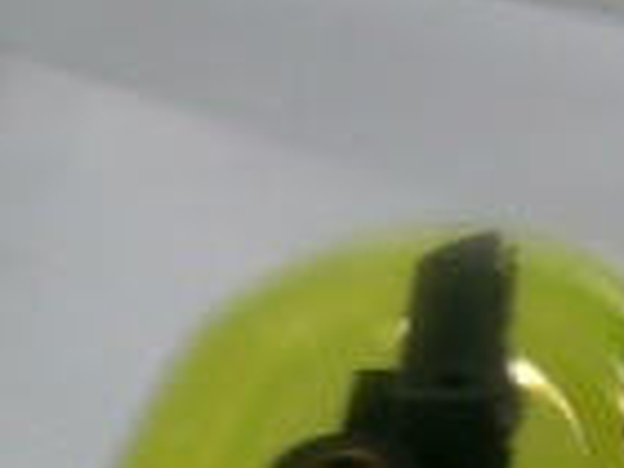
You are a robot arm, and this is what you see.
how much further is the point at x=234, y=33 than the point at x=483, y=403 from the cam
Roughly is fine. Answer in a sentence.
The point at x=234, y=33 sits 12in further back.
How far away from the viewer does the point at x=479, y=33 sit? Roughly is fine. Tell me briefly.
Somewhere near 13in.
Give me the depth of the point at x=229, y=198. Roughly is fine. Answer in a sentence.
I'd say 13in.
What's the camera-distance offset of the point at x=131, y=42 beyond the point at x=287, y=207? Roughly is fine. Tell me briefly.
Looks like 4in.
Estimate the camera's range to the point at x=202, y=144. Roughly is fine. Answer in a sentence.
I'd say 14in.
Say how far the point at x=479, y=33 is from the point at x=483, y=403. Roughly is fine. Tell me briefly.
~11in
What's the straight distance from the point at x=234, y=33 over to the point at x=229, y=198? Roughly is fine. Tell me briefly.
Around 4in, point to point.
